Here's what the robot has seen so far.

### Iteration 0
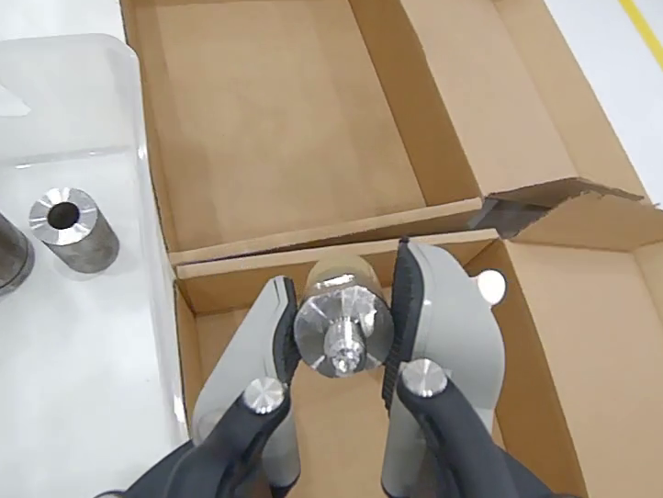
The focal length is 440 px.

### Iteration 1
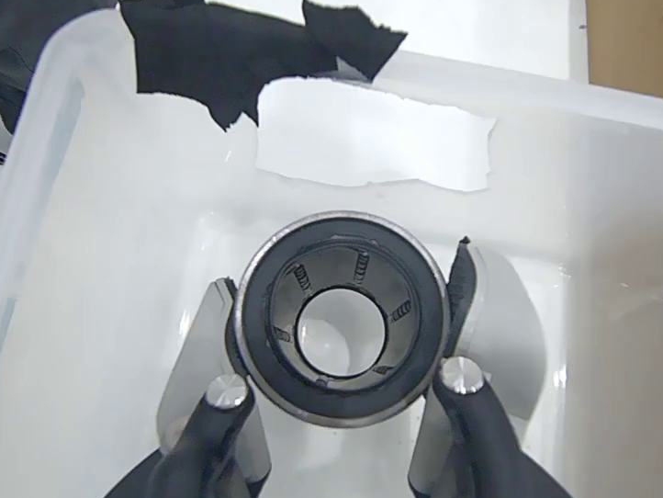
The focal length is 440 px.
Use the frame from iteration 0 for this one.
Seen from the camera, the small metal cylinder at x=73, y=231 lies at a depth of 10.1 inches.
